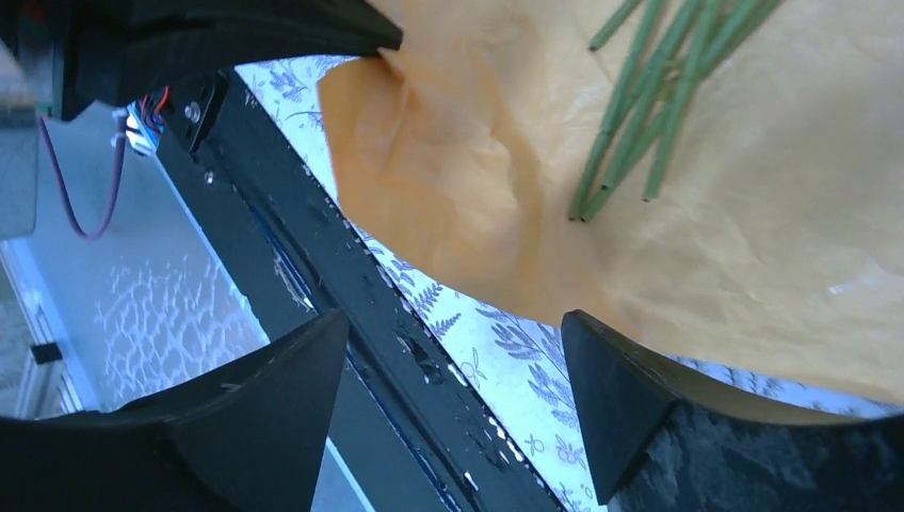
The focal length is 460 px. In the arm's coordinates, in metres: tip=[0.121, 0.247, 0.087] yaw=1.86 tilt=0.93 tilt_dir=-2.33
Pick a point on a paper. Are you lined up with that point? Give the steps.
Paper: pixel (742, 272)
Where the gripper would land if lowered straight down: (545, 286)
Gap right in the picture ≈ 0.076 m
Gap up in the picture ≈ 0.011 m
Picture right, in the arm's axes = (cos(yaw), sin(yaw)) = (cos(1.86), sin(1.86)) = (-0.285, 0.958)
Picture up, in the arm's axes = (-sin(yaw), cos(yaw)) = (-0.958, -0.285)
Move = gap right × picture right + gap up × picture up = 0.076 × (-0.285, 0.958) + 0.011 × (-0.958, -0.285) = (-0.032, 0.070) m
Target = tip + move = (0.121, 0.247) + (-0.032, 0.070) = (0.089, 0.317) m
Distance to move = √((-0.032)² + 0.070²) = 0.077 m
Lined up (within 0.02 m)? 0.077 ≥ 0.02, so no
